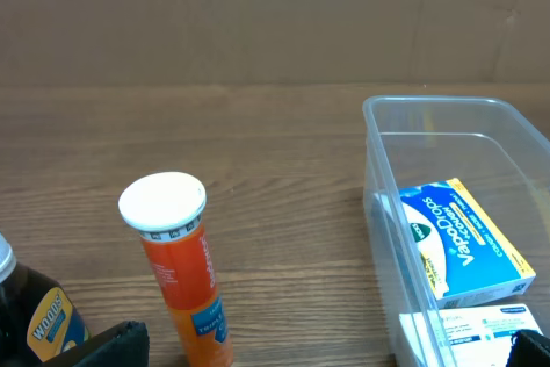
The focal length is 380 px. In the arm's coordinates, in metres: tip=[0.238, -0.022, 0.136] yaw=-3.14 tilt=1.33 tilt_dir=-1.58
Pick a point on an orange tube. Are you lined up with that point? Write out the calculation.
Orange tube: pixel (178, 273)
Going straight down, the gripper lands: below the picture
Error right in the picture ≈ -0.064 m
Error up in the picture ≈ 0.059 m
Picture right, in the arm's axes = (cos(yaw), sin(yaw)) = (cos(-3.14), sin(-3.14)) = (-1.000, -0.002)
Picture up, in the arm's axes = (-sin(yaw), cos(yaw)) = (0.002, -1.000)
Move = error right × picture right + error up × picture up = -0.064 × (-1.000, -0.002) + 0.059 × (0.002, -1.000) = (0.064, -0.059) m
New position = tip + move = (0.238, -0.022) + (0.064, -0.059) = (0.302, -0.081) m
Length of the move = √(0.064² + (-0.059)²) = 0.087 m
Lined up (within 0.02 m)? 0.087 ≥ 0.02, so no
